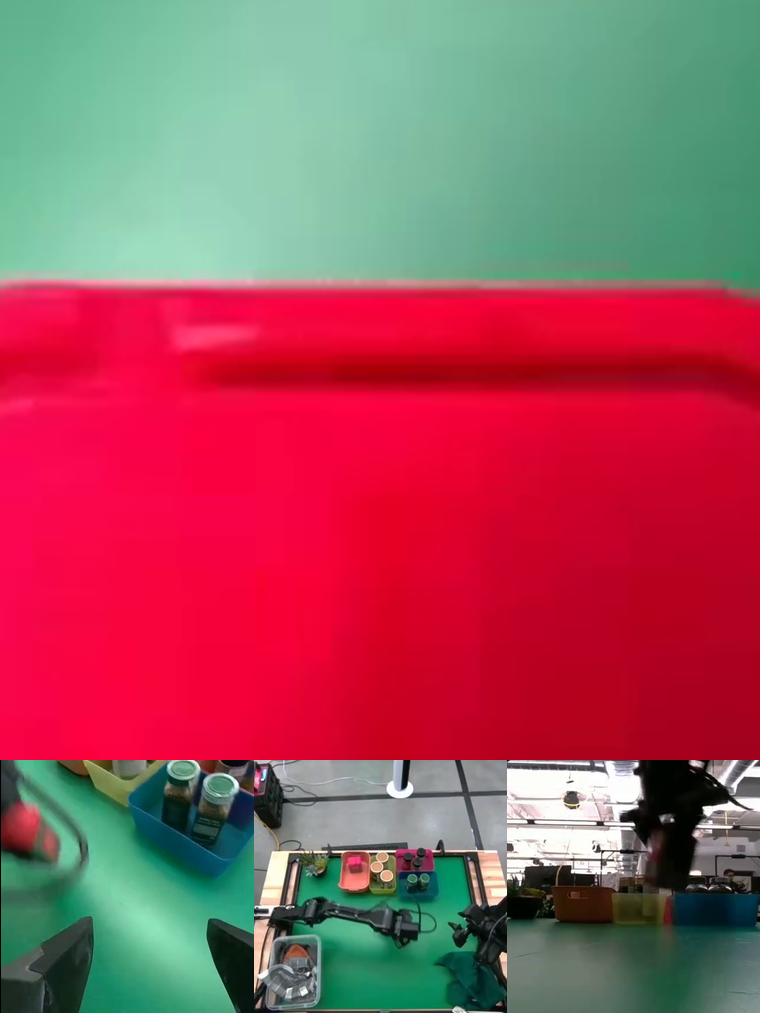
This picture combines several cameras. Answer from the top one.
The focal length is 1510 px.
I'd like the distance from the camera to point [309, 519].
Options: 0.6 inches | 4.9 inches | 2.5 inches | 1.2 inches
2.5 inches
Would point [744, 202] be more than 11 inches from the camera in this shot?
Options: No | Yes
No
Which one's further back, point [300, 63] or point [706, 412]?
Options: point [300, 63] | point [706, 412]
point [300, 63]
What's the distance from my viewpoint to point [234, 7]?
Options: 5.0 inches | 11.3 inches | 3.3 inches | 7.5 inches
7.5 inches
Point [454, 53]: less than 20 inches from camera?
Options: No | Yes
Yes
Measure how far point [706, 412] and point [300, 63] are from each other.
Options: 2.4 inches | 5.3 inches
5.3 inches
